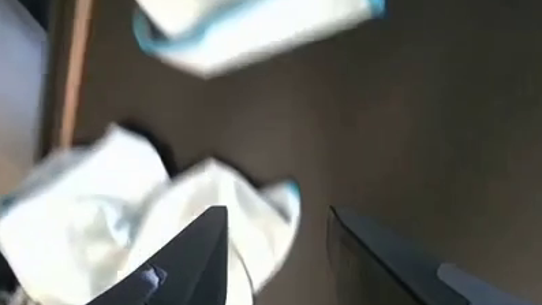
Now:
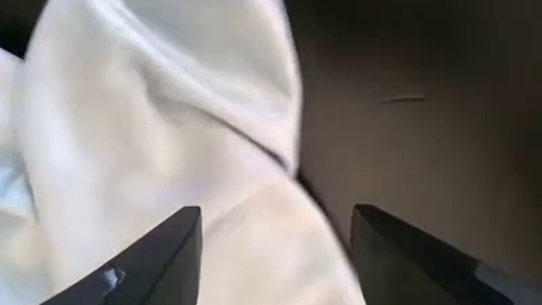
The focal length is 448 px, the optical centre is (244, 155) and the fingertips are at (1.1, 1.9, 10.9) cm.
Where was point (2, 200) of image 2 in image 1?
[116, 231]
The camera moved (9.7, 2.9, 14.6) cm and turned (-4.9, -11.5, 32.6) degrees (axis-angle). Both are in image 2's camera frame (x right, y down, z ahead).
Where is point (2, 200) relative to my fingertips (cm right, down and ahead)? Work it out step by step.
Same point in image 1: (116, 231)
Lens distortion: small
With the camera's turn undone = (116, 231) rotated by (4.9, 11.5, -32.6) degrees = (253, 223)
Disparity in x = 253 - 2 = 251 px
Pixels from centre = 253 - 244 = 9 px
Depth = (focal length × move right - pixels from centre × move ahead) / disparity = (448 × 9.7 - 9 × 14.6) / 251 = (4345.6 - 131.4) / 251 = 4214.2 / 251 = 16.8 cm
Right of the camera = (x - centre x) × depth / focal length = (2 - 244) × 16.8 / 448 = -9.1 cm
Down from the camera = (y - centre y) × depth / focal length = (200 - 155) × 16.8 / 448 = 1.7 cm
From the fingertips = (right, down, depth) - fingertips = (-9.1, 1.7, 16.8) - (1.1, 1.9, 10.9) = (-10.2, -0.2, 5.9) cm
Would the fingertips close on that exact spot? no
